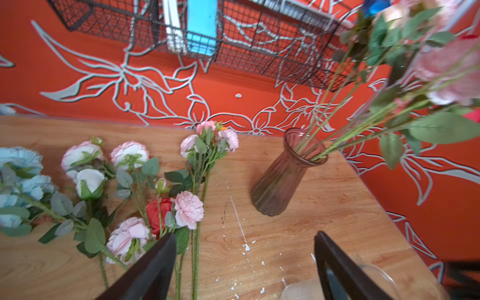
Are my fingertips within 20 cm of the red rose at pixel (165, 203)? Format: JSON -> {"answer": false}
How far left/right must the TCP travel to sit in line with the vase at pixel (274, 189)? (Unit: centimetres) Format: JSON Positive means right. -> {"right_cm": 7.4}
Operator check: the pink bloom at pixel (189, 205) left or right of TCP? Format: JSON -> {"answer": "left"}
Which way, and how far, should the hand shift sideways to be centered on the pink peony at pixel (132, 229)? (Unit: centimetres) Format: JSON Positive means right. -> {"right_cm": -19.5}
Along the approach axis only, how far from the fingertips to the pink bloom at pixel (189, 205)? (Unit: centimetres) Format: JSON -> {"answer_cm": 18.4}
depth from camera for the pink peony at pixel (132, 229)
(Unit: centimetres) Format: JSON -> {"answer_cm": 29.7}
